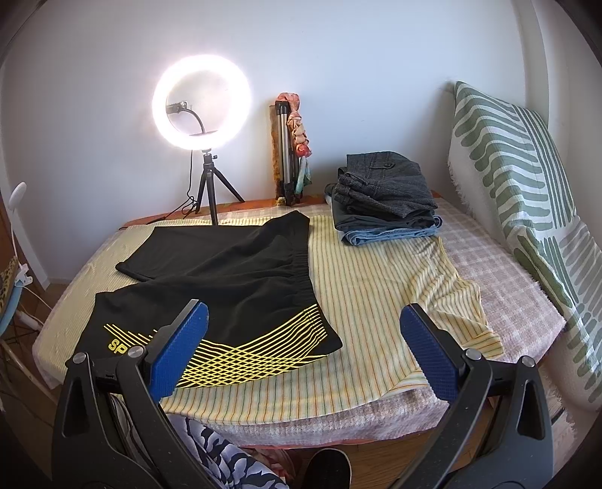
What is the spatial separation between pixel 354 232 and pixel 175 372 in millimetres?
427

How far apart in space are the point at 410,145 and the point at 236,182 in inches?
22.81

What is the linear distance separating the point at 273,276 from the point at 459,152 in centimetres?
67.2

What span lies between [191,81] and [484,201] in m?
0.903

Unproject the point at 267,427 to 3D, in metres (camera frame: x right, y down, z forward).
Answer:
(-0.038, 0.208, 0.197)

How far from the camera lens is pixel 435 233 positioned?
18.97 inches

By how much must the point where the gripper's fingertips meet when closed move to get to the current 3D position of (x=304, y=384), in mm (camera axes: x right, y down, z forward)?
(3, 134, 112)

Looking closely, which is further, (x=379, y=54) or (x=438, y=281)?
(x=379, y=54)

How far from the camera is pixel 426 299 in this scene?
1.047ft

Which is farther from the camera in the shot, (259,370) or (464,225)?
(464,225)

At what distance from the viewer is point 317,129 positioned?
62.6 centimetres

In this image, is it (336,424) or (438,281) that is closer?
(336,424)

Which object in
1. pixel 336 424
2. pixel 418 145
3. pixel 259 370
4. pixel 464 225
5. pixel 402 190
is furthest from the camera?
pixel 418 145

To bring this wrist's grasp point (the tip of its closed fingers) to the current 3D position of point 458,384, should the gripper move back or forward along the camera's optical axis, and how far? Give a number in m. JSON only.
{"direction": "back", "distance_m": 0.074}

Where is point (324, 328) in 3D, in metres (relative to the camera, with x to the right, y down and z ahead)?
(0.031, 0.115, 0.294)

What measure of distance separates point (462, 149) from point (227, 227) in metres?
0.742

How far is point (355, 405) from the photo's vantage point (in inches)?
8.27

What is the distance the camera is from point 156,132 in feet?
1.898

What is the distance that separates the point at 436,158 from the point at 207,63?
77.2 cm

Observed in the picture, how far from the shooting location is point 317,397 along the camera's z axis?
22.5cm

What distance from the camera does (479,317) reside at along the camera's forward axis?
10.88 inches

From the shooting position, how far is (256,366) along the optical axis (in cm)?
25.9

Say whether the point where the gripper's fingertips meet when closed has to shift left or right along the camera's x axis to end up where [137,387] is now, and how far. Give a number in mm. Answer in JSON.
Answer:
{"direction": "left", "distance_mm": 52}

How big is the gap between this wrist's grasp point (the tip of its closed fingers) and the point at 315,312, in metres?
0.206

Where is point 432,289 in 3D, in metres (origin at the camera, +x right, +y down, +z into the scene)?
(0.221, 0.079, 0.342)

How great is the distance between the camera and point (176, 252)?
0.501 meters

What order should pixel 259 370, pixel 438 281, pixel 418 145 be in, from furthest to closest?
pixel 418 145
pixel 438 281
pixel 259 370
